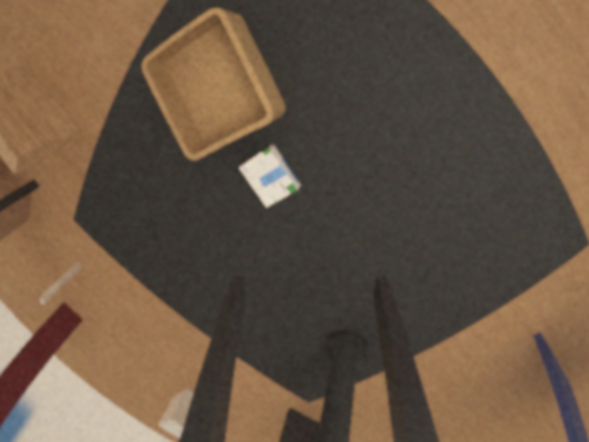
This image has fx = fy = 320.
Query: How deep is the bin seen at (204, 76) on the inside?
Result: approx. 50 mm
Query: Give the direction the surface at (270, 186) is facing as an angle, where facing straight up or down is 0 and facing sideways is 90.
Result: approx. 0°
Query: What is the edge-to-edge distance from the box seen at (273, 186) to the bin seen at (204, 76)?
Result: approx. 33 mm
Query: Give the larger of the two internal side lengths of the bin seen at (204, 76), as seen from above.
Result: approx. 157 mm
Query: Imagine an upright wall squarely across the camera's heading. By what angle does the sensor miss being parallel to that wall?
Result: approx. 59°
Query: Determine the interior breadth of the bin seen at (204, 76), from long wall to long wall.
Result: approx. 132 mm
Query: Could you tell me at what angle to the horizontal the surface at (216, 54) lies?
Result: approx. 0°
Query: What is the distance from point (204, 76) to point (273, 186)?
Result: approx. 199 mm
